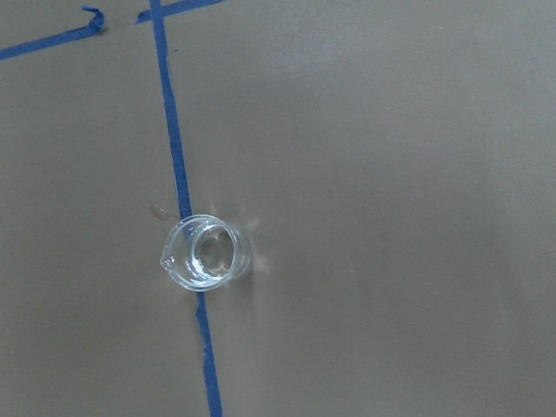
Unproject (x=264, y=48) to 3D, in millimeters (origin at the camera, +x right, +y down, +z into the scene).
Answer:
(-12, -131, 332)

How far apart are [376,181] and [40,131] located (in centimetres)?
29.1

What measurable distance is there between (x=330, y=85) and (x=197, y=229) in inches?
6.10

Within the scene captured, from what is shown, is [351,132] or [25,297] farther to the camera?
[25,297]

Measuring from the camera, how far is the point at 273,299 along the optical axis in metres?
0.313

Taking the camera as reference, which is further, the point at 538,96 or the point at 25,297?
the point at 25,297

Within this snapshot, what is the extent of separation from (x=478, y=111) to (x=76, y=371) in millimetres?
380

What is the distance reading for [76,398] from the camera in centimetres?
32.6

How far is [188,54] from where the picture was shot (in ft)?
1.116

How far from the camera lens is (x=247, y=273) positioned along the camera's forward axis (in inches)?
12.51

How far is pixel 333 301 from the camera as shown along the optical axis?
307 millimetres

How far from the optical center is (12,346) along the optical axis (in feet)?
1.107

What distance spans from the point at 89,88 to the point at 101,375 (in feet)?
0.795

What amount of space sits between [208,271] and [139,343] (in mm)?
85

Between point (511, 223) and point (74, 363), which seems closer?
point (511, 223)

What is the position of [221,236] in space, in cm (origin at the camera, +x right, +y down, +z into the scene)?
(-4.6, 2.4, 31.9)

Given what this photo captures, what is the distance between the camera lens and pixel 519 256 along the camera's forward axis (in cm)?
29.3

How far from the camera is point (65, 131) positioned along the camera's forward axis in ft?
1.143

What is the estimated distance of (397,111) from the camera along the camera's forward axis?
313mm

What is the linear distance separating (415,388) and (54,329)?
29.2 cm

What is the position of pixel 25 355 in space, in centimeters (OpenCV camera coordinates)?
(-21.2, 12.5, 33.5)
